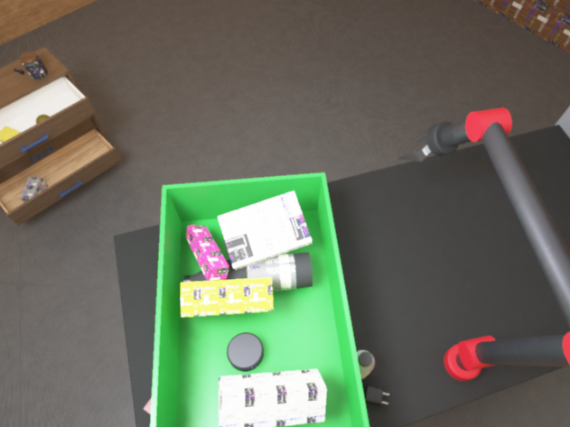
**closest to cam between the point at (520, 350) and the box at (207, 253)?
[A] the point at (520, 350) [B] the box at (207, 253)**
A

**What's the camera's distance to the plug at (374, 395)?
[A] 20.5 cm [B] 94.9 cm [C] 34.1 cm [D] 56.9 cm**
B

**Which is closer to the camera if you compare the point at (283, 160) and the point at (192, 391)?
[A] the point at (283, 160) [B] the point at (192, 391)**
B

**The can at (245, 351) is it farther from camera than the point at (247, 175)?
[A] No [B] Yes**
A

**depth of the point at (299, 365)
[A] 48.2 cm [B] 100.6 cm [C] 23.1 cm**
B

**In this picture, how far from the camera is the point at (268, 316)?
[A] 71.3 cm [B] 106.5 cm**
B

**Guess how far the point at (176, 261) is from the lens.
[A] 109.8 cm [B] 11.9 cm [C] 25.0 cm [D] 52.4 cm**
A

